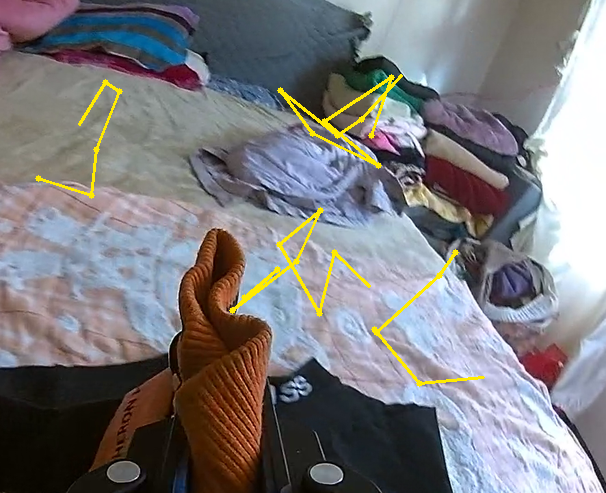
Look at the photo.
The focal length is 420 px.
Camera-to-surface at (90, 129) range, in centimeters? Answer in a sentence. That's 75.9cm.
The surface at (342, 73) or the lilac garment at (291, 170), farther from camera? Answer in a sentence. The surface at (342, 73) is the more distant one.
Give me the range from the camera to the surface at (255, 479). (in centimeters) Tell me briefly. Maybe 7.9cm.
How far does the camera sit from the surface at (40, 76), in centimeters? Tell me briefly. 99.7cm from the camera.
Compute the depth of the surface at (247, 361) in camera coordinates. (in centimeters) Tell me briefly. 9.4cm or so.
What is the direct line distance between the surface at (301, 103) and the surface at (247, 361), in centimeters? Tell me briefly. Approximately 206.1cm.
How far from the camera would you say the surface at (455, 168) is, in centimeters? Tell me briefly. Depth: 178.6cm.
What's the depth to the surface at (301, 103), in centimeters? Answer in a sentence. The depth is 201.9cm.
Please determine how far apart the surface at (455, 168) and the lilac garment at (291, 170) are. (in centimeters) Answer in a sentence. That's roughly 119.7cm.
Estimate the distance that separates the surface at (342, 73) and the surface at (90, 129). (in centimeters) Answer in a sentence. I get 154.0cm.
